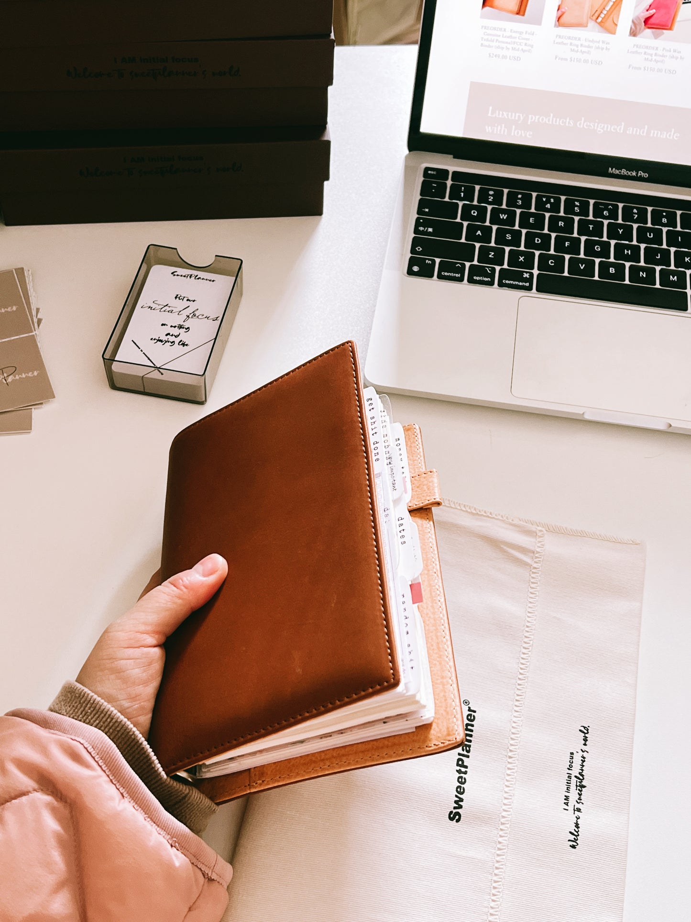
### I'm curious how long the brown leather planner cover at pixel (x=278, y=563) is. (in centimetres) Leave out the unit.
20.4

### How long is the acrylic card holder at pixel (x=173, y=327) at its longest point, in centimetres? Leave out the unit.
10.9

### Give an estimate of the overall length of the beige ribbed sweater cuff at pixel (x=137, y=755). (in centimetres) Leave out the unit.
10.5

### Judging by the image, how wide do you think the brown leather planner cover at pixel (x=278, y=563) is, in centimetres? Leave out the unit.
11.8

